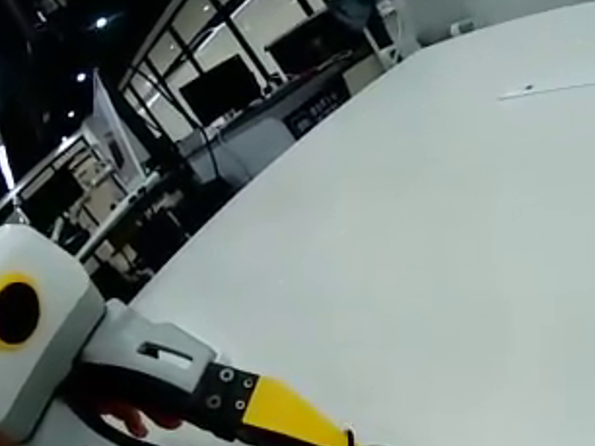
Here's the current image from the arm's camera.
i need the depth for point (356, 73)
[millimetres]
2296 mm

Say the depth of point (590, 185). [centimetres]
20.6 cm

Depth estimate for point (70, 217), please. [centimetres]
340.4 cm

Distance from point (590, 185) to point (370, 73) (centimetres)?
231.8 cm

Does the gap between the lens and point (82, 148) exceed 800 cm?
no

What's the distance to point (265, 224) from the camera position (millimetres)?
490 mm

